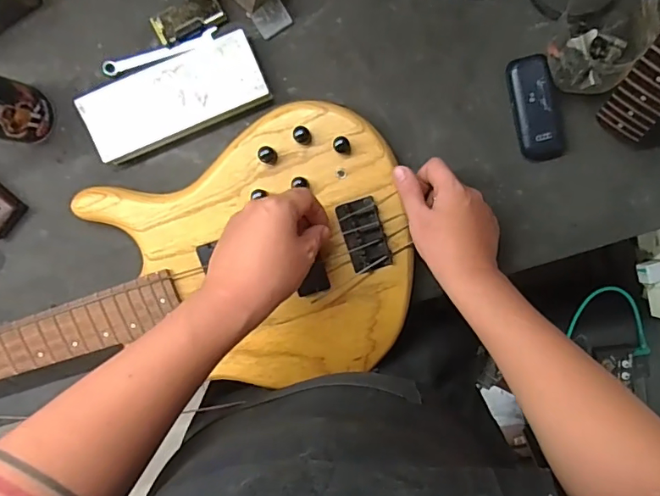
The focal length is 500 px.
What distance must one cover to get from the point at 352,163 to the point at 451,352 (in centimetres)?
25.2

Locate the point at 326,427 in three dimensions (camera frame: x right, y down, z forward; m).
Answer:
(-0.001, 0.124, 0.336)

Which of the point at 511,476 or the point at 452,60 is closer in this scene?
the point at 511,476

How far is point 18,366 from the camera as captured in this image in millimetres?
602

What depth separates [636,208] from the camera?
1.858 feet

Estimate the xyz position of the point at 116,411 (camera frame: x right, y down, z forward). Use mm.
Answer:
(-144, 113, 353)

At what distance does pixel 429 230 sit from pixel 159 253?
29.9 cm

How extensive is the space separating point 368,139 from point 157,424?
0.34 m

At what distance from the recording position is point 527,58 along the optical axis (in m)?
0.55

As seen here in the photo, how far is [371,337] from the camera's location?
1.886ft

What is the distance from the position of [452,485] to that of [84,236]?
54.2 cm

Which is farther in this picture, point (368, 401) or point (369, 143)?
point (369, 143)

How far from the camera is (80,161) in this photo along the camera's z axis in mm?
624

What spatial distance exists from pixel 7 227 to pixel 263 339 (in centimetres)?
32.6

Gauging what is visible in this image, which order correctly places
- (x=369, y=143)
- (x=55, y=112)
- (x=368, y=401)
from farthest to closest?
(x=55, y=112), (x=369, y=143), (x=368, y=401)

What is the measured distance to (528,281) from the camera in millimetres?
888

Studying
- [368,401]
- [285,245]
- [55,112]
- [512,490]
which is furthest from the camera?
[55,112]

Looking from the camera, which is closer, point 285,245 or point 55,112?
point 285,245

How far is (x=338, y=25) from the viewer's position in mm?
581

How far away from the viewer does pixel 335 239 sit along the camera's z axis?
557mm

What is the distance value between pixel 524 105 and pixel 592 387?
1.086 feet

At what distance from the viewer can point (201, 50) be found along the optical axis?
22.82 inches

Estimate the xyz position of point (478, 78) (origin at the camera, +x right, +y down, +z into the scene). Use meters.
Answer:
(0.173, -0.194, 0.567)
